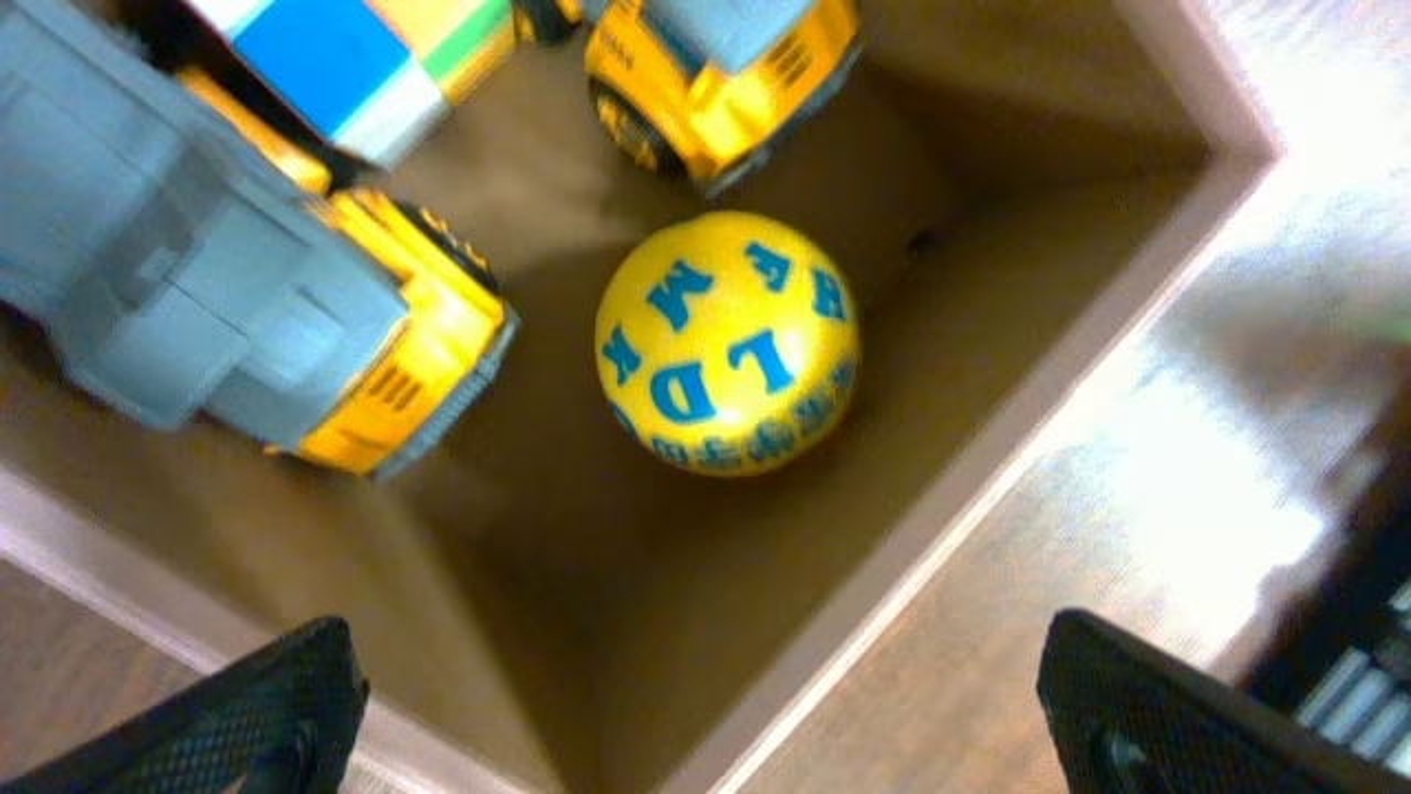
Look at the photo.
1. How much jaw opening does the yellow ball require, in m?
0.062 m
